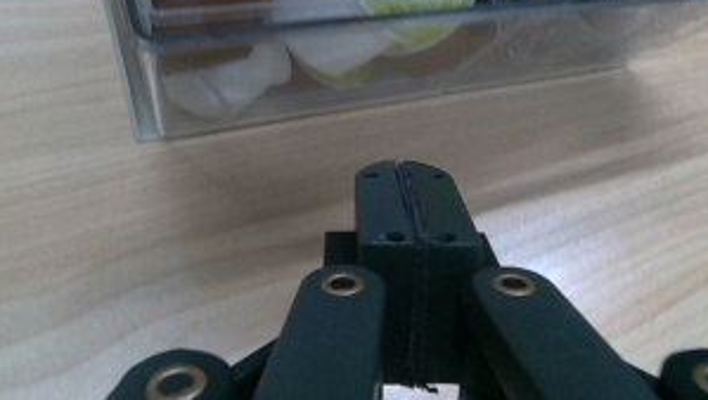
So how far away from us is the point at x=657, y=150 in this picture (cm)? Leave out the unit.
24.7
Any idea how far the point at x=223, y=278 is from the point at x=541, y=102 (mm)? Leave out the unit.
175
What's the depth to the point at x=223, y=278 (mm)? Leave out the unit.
171
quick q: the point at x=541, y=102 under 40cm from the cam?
Yep
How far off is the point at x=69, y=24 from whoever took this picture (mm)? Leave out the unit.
232
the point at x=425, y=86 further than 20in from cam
Nope
